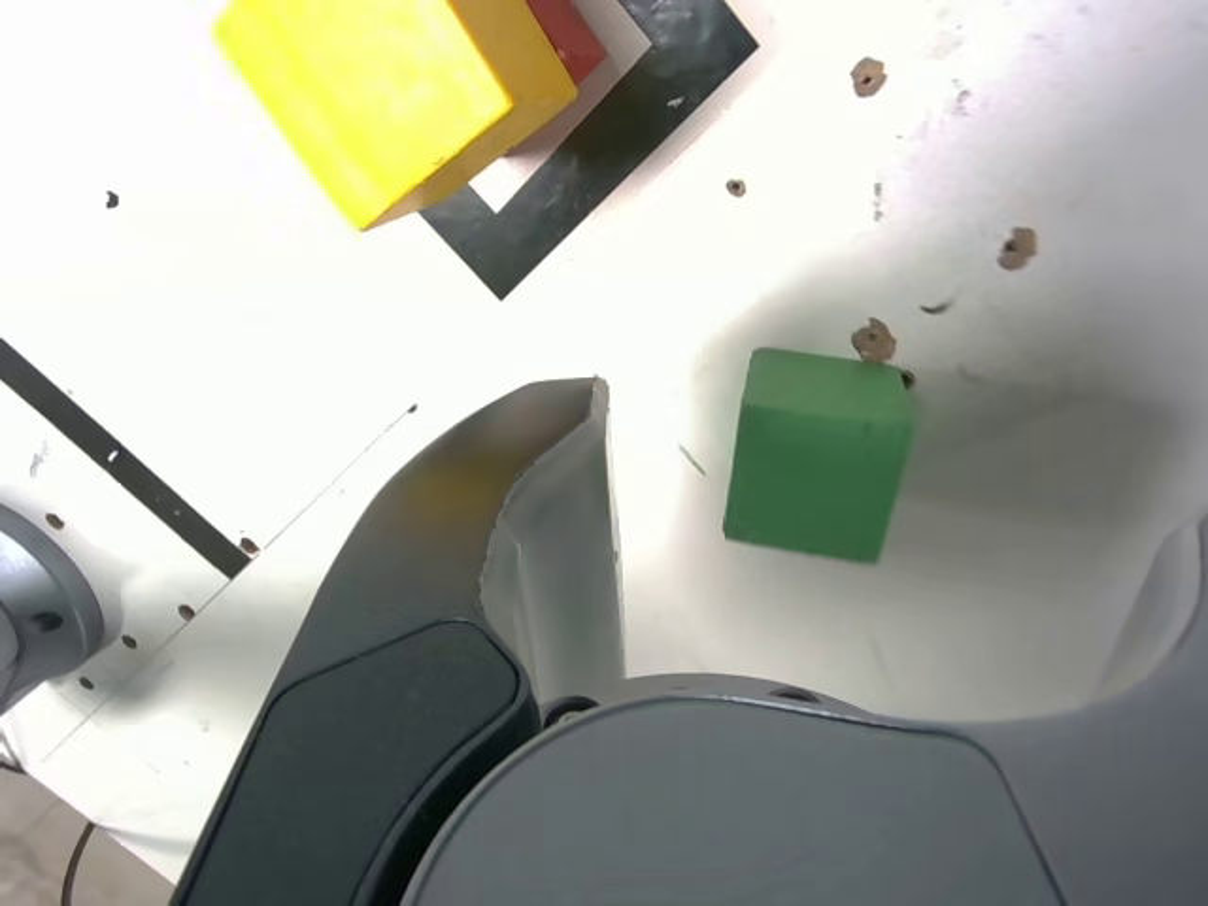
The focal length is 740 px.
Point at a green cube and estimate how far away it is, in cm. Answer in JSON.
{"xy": [818, 455], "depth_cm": 17.7}
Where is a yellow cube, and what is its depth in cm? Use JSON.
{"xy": [378, 95], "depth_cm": 12.1}
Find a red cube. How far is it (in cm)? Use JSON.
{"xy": [570, 34], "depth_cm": 18.3}
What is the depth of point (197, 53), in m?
0.210
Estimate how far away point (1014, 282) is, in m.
0.184
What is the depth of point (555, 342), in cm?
22.5
